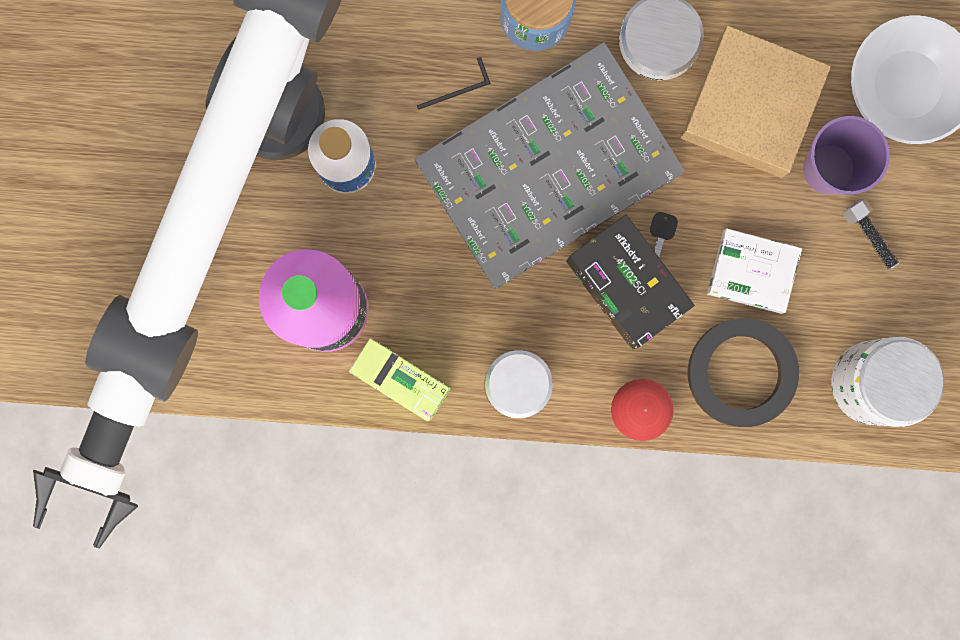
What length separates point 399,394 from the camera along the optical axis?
5.870 ft

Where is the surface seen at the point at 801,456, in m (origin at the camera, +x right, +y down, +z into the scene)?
(0.332, 0.141, 1.963)

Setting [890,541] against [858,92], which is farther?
[890,541]

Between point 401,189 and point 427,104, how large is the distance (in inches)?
3.63

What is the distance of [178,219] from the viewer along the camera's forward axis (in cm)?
178.6

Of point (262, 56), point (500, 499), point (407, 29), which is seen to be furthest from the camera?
point (500, 499)

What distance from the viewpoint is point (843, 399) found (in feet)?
6.281

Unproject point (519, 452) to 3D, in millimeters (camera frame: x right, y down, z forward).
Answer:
(60, 200, 2868)

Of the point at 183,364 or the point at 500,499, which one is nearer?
the point at 183,364

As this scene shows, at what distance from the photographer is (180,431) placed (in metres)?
2.867

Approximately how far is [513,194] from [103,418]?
0.470 metres

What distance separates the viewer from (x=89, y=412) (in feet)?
9.407

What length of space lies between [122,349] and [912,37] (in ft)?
2.843

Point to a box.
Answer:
(755, 102)

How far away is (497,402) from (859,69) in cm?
51.7

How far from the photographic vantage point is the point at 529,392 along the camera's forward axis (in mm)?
1842

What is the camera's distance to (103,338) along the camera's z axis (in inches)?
71.35

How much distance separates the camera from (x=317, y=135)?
1.839m
